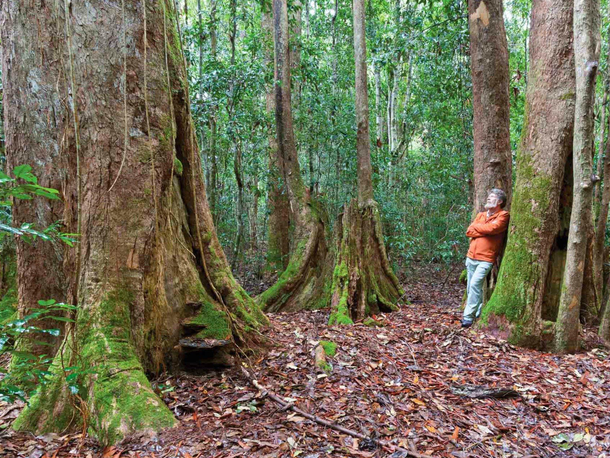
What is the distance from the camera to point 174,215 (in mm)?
3749

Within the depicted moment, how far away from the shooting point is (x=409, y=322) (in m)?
5.89

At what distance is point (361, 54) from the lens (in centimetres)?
812

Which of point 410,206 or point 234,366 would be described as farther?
point 410,206

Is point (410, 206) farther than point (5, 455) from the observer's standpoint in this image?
Yes

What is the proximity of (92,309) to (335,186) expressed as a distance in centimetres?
1001

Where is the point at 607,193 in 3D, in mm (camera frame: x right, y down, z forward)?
(5237, -618, 6564)

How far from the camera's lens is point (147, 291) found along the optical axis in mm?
3240

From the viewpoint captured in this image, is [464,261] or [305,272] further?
[464,261]

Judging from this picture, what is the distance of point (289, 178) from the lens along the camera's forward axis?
817 cm

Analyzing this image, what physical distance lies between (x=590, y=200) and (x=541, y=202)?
2.12 ft

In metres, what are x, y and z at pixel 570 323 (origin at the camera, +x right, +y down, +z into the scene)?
(3.25, 1.15, 4.64)

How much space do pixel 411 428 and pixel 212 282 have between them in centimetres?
232

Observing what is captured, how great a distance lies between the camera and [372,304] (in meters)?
6.44

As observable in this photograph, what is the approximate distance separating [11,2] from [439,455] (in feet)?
16.7

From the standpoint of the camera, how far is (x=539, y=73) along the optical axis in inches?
196

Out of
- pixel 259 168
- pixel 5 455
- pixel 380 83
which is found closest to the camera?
pixel 5 455

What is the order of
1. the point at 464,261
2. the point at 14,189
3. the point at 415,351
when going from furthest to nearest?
the point at 464,261
the point at 415,351
the point at 14,189

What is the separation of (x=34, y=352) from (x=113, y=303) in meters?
1.13

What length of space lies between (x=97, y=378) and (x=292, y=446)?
4.80 feet

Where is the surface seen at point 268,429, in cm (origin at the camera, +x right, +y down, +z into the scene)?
(-26, 142, 275)

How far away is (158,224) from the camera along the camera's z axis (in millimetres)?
3358

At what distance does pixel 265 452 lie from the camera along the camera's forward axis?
8.14ft
